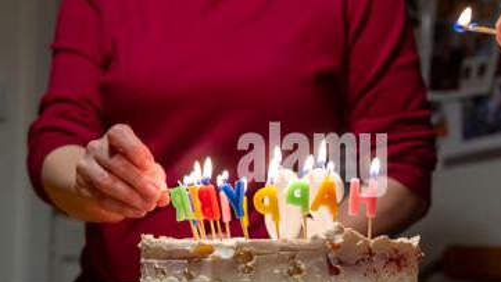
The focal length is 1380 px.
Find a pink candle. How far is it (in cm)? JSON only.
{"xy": [224, 202], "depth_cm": 135.8}
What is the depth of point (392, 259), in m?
1.303
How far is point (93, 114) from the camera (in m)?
1.765
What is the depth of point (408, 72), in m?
1.731
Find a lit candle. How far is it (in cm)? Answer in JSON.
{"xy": [315, 184], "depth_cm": 136.0}
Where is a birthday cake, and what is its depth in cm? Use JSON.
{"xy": [281, 264], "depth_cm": 126.0}
